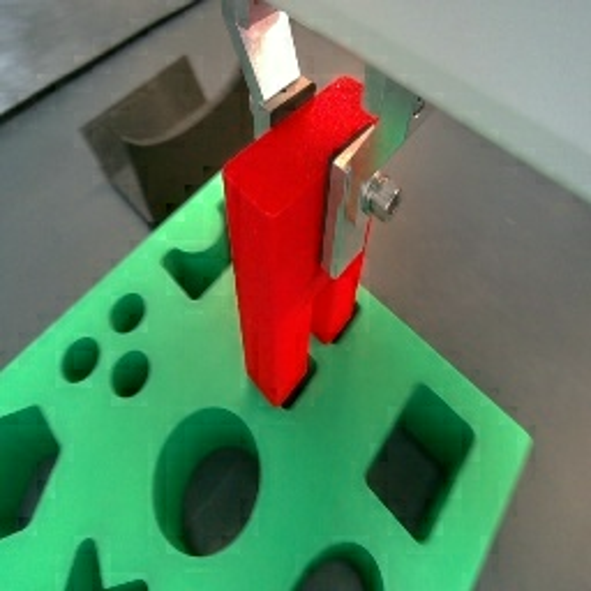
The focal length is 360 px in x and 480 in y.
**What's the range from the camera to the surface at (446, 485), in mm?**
Estimated at 188 mm.

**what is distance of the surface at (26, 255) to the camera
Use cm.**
It's about 29.9 cm away.

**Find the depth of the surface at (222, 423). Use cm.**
20.1 cm.

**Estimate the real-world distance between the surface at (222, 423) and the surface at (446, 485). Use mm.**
Around 122 mm.

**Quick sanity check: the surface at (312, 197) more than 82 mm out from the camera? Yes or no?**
Yes

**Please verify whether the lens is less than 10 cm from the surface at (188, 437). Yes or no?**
No

